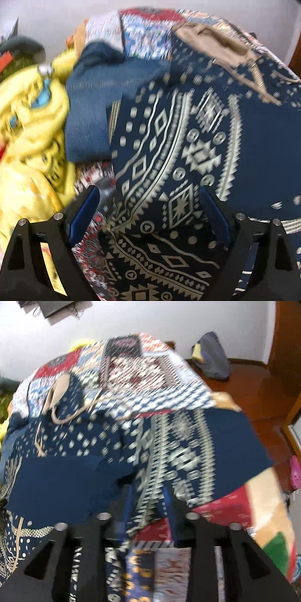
For this image, is the surface at x=133, y=55 less than 29 inches away from the camera? Answer yes or no. Yes.
How far into the scene is the yellow cartoon-print blanket seen at x=31, y=144, counting from the camera (inches)? Tell me briefly. 6.3 inches or so.
From the camera's point of view, is the tan-lined hood seen at x=216, y=42 more than 4.7 inches away? Answer yes or no. Yes.
What's the distance from my viewpoint to the large navy hoodie seen at x=207, y=144 (inches)? Tell me briefly. Roughly 5.4 inches from the viewpoint.
Can you estimate how far the surface at x=115, y=51 is from the yellow cartoon-print blanket seen at x=31, y=144 (inches)? Tell me briefly. Looks like 9.9 inches.
Please tell me the depth of the surface at x=161, y=138 as seen from the camera. Give it in inches. Answer in a sentence. It's 6.1 inches away.
Assess if the surface at x=193, y=112 is at a larger distance from the camera than the surface at x=224, y=222. Answer yes or no. Yes.
